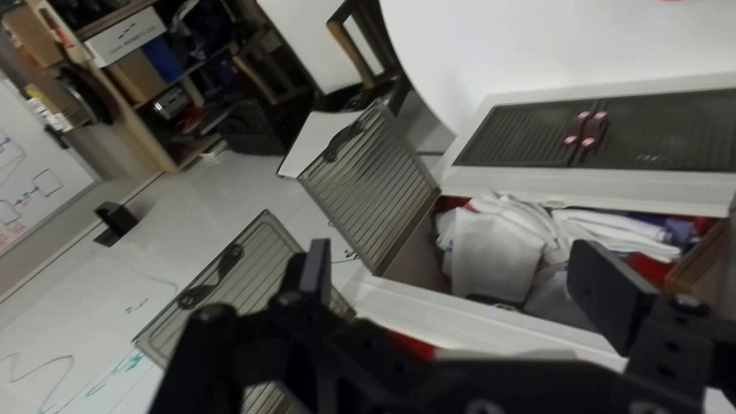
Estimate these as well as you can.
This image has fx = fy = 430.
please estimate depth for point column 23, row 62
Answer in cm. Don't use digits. one hundred ninety-one centimetres
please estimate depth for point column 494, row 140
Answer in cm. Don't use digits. seventy-three centimetres
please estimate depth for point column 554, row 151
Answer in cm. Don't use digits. sixty-five centimetres
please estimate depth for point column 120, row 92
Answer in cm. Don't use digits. one hundred ninety-six centimetres
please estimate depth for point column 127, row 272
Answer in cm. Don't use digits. one hundred sixty-four centimetres
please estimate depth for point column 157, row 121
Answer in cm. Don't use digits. two hundred twelve centimetres
